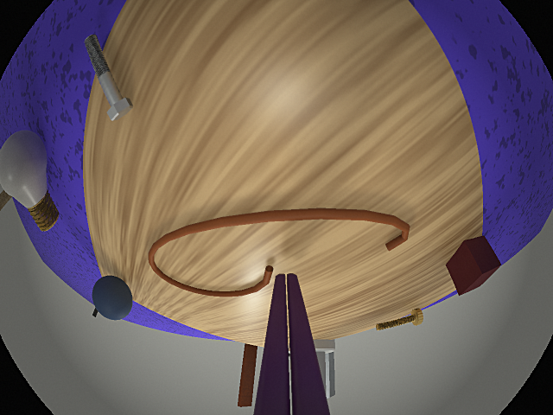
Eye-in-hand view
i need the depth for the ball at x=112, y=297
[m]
0.14 m
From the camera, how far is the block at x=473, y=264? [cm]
8 cm
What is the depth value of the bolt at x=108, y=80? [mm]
38 mm
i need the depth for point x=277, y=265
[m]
0.11 m
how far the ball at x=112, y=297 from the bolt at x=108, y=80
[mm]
212 mm
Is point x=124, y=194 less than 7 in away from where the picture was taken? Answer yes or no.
Yes
